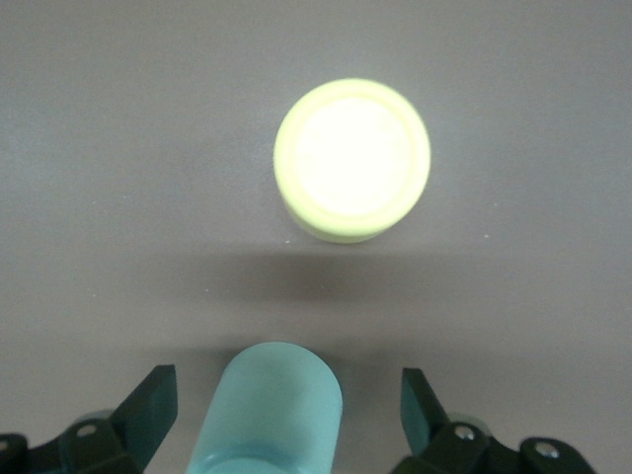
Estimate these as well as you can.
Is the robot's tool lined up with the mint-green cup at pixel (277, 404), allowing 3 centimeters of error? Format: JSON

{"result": true}

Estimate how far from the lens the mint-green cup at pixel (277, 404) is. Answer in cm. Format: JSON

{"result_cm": 16.9}

